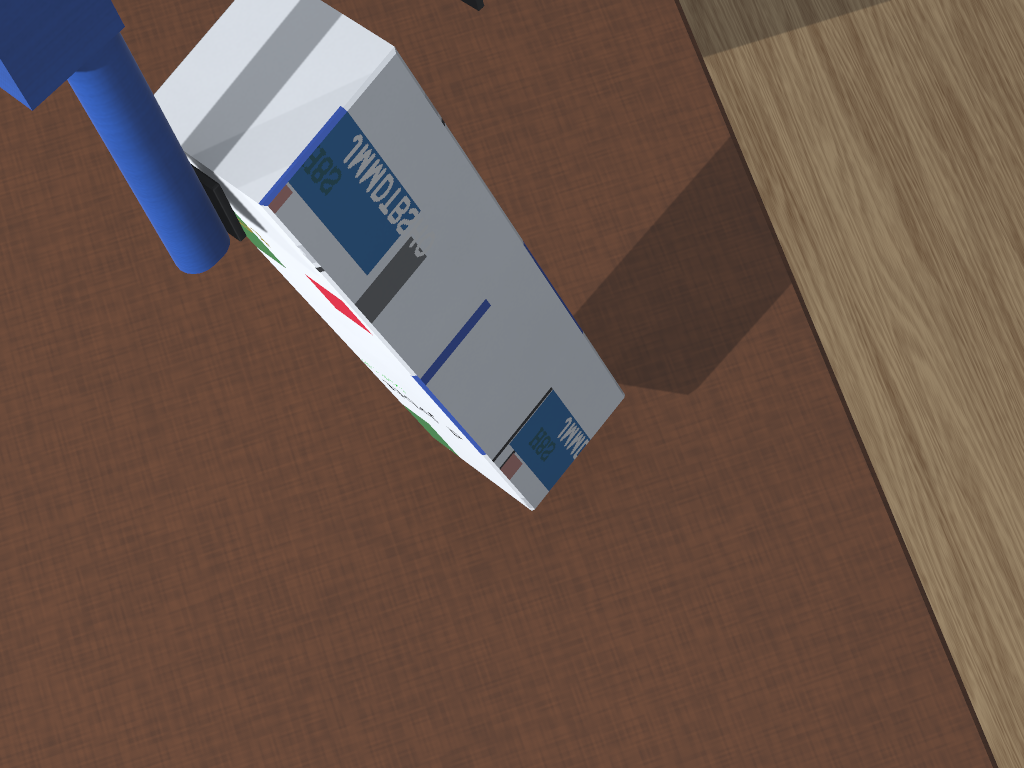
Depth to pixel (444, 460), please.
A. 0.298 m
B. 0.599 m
B.
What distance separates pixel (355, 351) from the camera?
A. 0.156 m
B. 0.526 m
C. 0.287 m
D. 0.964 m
B.
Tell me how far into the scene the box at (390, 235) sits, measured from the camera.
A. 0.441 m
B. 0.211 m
A.
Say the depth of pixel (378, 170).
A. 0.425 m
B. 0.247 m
A.
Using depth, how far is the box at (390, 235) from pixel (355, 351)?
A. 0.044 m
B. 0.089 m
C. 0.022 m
B.
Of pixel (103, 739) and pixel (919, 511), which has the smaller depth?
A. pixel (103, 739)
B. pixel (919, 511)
A.
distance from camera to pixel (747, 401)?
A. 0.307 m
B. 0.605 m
B.
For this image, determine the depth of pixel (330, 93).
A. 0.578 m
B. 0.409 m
B.
